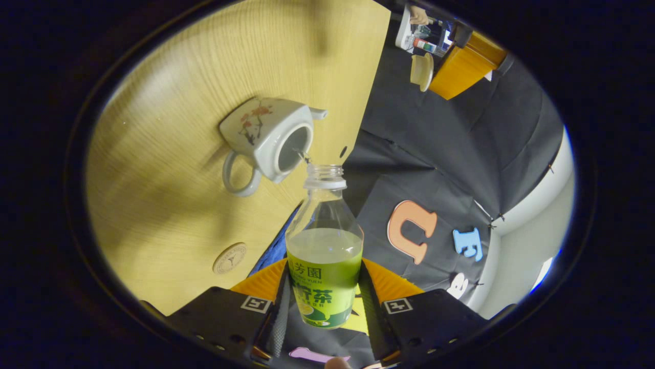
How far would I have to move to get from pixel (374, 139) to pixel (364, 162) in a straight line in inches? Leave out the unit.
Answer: 8.7
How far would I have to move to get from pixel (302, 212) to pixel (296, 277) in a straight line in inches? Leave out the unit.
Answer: 2.3
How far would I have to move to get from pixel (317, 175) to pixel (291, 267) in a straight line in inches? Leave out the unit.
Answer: 3.3
